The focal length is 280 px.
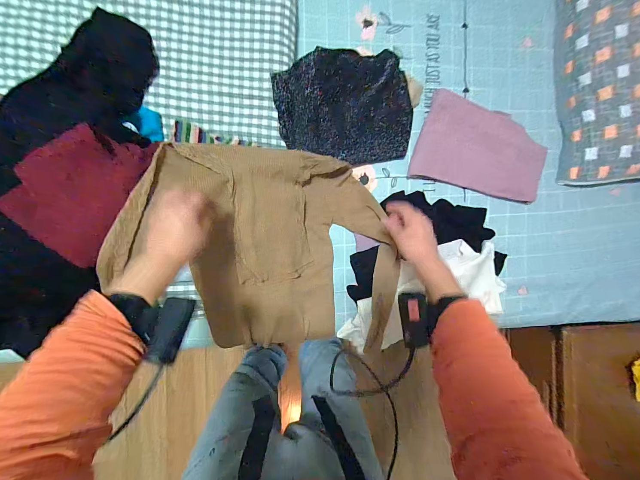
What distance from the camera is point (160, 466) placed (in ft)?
3.33

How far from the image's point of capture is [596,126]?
25.51 inches

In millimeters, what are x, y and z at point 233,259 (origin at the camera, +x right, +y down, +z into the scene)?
(-160, 37, 517)

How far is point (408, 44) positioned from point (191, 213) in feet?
2.04

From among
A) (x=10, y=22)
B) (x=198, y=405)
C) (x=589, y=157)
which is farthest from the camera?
(x=198, y=405)

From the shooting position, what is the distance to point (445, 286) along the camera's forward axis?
1.221 ft

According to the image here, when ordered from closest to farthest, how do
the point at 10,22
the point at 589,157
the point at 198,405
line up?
the point at 10,22, the point at 589,157, the point at 198,405

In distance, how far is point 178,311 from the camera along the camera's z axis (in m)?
0.30

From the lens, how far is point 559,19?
2.305 feet

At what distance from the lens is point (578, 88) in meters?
0.68

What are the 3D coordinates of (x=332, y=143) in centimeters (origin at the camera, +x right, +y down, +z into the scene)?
(2.5, -19.4, 56.7)

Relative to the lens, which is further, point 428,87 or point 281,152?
point 428,87

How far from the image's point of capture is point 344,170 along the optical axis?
61.7 cm

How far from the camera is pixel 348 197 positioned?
61.8 cm

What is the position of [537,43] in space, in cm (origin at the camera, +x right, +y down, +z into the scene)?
(55.0, -49.7, 71.1)

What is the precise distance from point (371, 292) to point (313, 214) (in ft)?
0.68

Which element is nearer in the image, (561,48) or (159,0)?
(159,0)

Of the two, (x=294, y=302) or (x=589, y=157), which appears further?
(x=589, y=157)

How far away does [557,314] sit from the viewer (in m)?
0.73

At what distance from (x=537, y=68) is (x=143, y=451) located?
1.71 m

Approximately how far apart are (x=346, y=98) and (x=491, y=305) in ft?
1.80

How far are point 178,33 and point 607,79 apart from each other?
936 mm

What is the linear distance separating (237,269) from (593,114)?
869 mm
